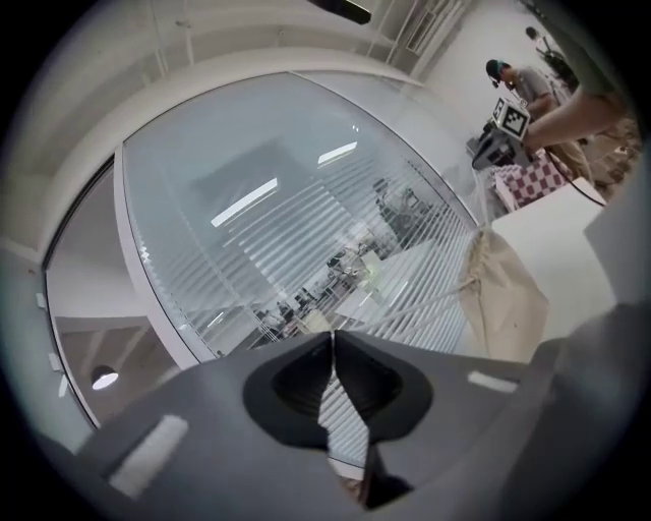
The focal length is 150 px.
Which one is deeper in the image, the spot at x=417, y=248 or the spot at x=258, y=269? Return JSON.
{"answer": "spot at x=417, y=248"}
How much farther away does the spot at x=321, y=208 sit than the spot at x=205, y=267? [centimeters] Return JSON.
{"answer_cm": 10.8}
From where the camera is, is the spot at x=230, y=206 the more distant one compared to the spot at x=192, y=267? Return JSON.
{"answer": true}
